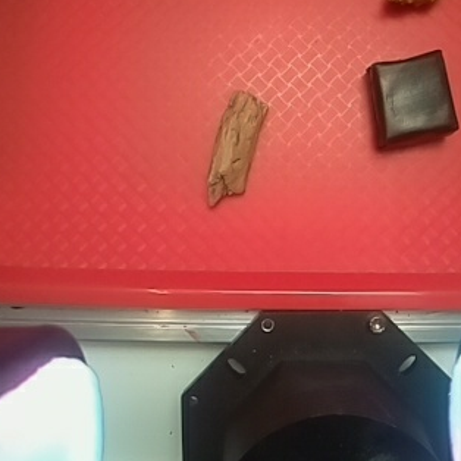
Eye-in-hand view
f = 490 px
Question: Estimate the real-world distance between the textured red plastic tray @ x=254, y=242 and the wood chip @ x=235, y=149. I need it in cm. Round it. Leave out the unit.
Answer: 5

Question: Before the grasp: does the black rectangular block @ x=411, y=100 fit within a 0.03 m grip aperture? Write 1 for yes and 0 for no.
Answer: 0

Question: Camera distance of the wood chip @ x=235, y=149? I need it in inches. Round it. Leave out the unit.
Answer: 10

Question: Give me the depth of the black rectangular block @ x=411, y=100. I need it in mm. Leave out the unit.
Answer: 251

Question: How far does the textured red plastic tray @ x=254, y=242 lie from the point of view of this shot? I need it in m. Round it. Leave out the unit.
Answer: 0.27

